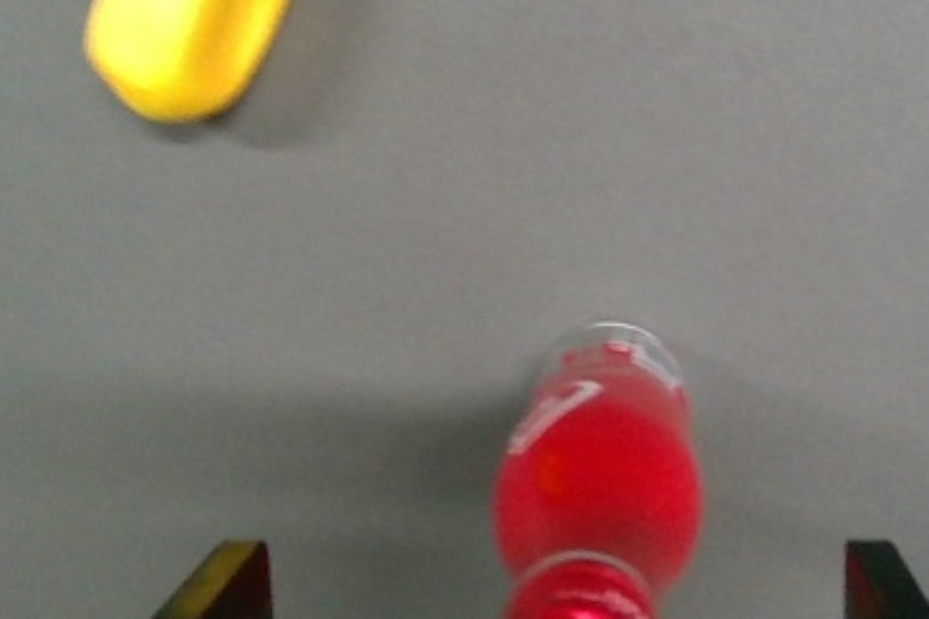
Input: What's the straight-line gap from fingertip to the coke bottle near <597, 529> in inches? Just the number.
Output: 1.7
